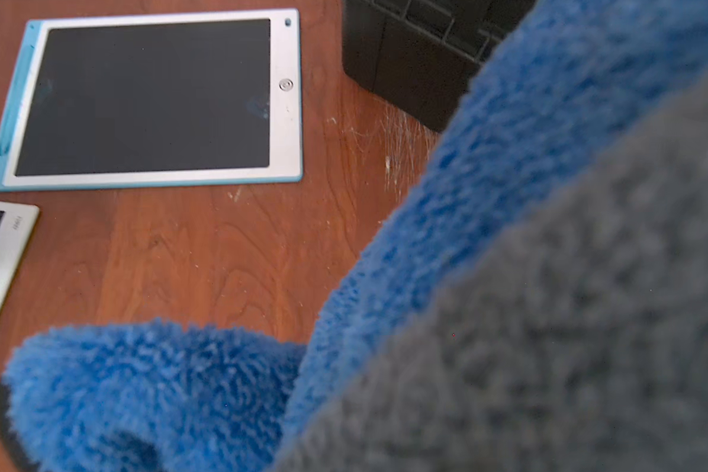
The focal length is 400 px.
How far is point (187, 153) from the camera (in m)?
0.358
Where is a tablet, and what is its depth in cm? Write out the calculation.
Location: (158, 99)
Edge pixels: (6, 105), (299, 95)
Size in the image = sqrt((299 - 6)^2 + (105 - 95)^2) = 293 px
Real size ≈ 27.6 cm
Depth = focal length * real size / size in the image = 400 * 27.6 / 293 = 37.7 cm
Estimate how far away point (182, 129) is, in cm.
36.5
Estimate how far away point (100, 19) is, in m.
0.410
